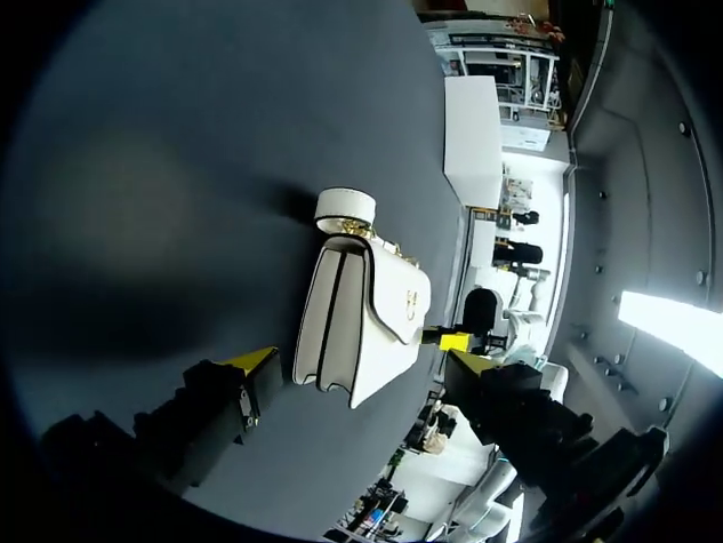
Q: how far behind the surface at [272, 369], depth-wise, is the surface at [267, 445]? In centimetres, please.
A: Compared with the surface at [272, 369], the surface at [267, 445] is farther from the lens by 8.0 centimeters.
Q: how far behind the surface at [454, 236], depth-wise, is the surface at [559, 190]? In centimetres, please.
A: Compared with the surface at [454, 236], the surface at [559, 190] is farther from the lens by 297.9 centimeters.
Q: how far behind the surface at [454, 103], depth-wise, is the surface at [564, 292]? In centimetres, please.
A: Compared with the surface at [454, 103], the surface at [564, 292] is farther from the lens by 317.8 centimeters.
